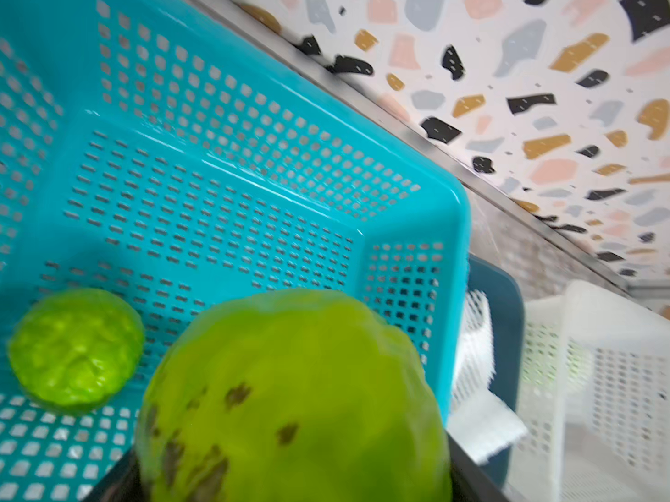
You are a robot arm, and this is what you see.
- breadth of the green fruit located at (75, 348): 2.6 in.
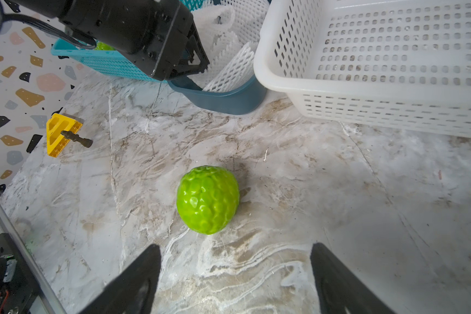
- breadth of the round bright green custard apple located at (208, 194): 2.7 in.
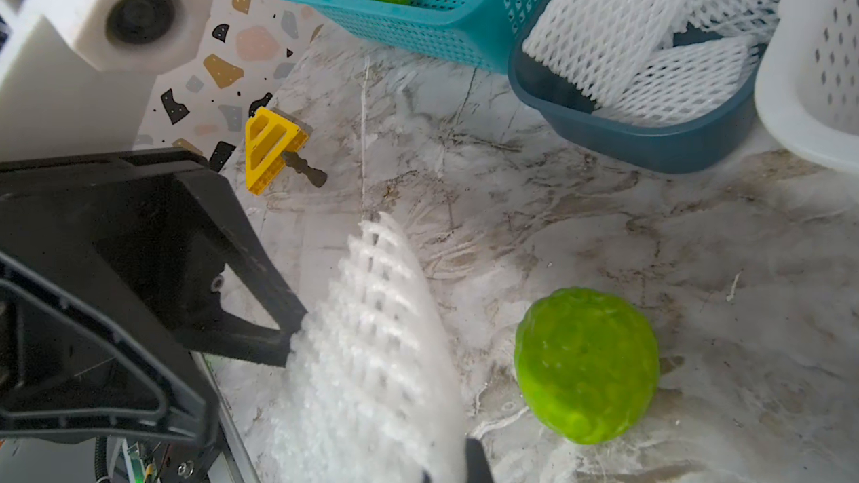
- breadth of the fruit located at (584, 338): 2.8 in.
